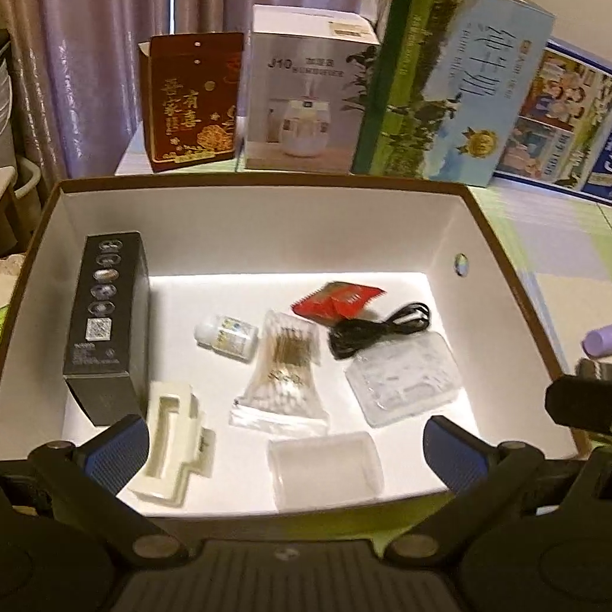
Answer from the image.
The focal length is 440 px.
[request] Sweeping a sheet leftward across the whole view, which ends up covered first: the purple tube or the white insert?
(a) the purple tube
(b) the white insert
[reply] a
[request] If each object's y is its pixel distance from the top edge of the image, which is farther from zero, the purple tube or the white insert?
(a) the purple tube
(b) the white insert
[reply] b
